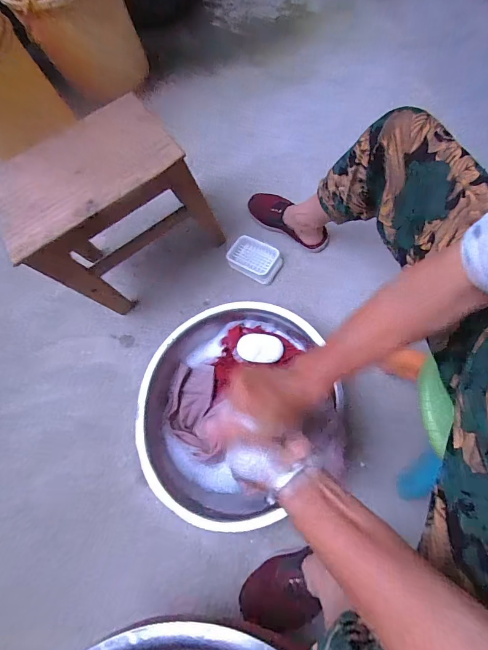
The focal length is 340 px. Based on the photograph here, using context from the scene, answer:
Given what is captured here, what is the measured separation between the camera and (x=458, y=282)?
0.30 m

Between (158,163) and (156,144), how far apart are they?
45 millimetres

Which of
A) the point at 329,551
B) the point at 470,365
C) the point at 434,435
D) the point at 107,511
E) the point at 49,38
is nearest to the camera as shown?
the point at 329,551

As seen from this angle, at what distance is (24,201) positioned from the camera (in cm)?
61.6

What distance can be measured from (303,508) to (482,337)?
0.26 metres

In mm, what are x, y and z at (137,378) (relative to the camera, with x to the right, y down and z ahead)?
(-224, 99, 832)

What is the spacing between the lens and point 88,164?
1.989 feet

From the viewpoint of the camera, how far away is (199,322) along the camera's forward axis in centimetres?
71.8

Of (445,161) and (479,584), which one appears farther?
(445,161)

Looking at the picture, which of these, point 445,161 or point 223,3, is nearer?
point 445,161

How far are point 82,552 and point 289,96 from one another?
1.30 meters

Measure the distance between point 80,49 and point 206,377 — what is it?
1.03 meters

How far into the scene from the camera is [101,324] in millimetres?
875

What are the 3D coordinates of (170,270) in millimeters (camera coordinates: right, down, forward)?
(-172, -150, 862)

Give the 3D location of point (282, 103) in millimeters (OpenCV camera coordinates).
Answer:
(131, -757, 1031)

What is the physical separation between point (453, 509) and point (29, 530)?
0.79 m

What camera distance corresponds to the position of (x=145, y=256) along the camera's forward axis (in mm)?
854

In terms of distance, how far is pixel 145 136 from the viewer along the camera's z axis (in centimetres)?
58.9

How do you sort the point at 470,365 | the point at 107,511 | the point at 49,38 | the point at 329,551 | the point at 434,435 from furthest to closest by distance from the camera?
the point at 49,38, the point at 107,511, the point at 434,435, the point at 470,365, the point at 329,551

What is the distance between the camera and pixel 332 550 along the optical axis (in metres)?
0.31

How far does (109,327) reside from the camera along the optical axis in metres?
0.87

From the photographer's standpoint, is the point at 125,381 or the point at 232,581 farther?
the point at 125,381

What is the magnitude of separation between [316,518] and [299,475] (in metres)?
0.04
